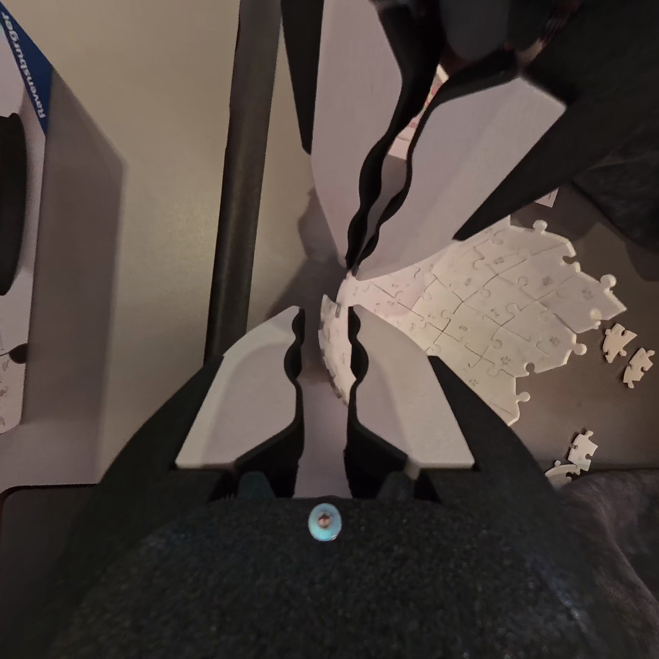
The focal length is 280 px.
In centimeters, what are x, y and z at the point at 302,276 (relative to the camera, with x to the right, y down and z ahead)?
(-1.8, -3.5, 18.5)

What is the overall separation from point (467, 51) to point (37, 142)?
7.77 inches

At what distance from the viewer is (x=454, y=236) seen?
93mm

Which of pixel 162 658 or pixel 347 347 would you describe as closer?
pixel 162 658

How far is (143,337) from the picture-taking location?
0.534 ft

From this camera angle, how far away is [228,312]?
17.4 centimetres

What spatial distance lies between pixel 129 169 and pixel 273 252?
0.089 metres

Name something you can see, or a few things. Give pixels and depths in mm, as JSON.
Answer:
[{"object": "curved puzzle shell", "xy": [499, 317], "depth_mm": 171}, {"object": "box", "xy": [15, 322], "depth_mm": 139}]

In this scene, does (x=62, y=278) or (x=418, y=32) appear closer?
(x=418, y=32)

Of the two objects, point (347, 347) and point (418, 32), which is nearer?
point (418, 32)

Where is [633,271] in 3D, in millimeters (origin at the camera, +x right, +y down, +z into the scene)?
(289, -55, 262)

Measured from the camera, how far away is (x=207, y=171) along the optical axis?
0.546ft

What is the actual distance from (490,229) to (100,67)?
22.9 cm

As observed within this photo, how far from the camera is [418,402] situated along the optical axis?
0.077m

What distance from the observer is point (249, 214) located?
0.174 m

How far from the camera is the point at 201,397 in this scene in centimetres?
7.8

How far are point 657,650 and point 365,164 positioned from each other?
284 mm

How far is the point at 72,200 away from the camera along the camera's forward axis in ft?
0.493
